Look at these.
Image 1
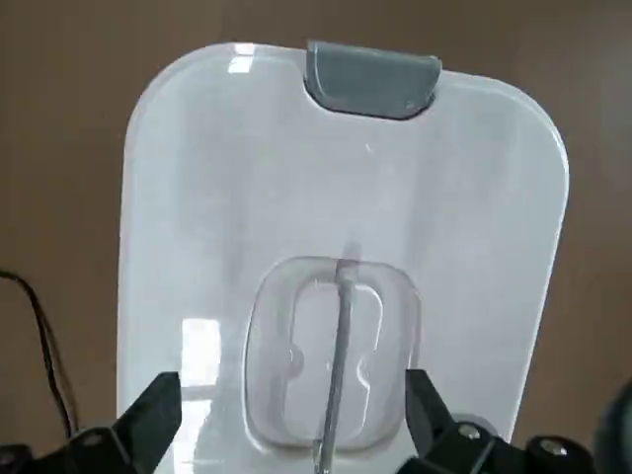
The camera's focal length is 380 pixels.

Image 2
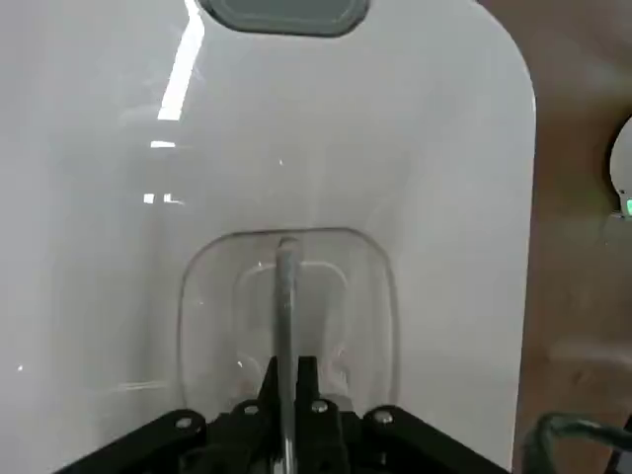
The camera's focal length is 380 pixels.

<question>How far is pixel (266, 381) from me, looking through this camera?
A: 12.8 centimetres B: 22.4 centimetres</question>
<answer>A</answer>
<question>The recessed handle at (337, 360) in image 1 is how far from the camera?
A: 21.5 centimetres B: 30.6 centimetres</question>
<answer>A</answer>
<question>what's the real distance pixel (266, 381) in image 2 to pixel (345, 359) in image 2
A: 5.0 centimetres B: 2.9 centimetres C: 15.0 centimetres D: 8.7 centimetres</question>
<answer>A</answer>
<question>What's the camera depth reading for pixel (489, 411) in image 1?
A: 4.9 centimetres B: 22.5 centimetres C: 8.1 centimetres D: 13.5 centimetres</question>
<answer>B</answer>
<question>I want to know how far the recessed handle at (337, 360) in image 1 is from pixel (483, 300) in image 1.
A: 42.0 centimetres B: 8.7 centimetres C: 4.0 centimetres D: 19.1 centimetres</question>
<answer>B</answer>
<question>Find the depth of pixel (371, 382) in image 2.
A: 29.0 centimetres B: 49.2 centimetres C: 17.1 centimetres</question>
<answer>C</answer>
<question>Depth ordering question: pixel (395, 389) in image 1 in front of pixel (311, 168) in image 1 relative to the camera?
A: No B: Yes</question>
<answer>A</answer>
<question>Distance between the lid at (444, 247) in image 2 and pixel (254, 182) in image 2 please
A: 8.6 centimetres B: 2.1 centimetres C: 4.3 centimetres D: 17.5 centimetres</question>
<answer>A</answer>
